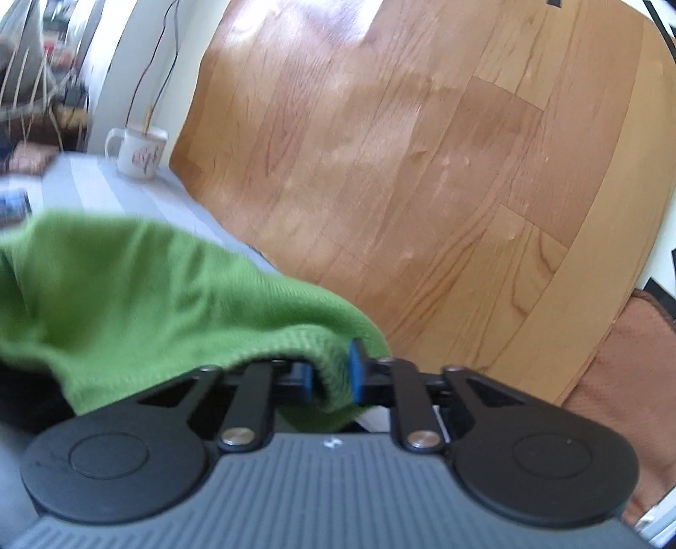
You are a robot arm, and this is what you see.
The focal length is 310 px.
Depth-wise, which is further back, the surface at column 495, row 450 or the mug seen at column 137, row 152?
the mug seen at column 137, row 152
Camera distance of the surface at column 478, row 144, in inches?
11.3 inches
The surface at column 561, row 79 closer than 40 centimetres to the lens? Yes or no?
yes
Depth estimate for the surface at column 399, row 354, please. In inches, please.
14.1 inches
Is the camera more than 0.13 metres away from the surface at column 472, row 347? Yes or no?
yes
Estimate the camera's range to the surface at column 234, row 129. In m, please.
0.454 metres
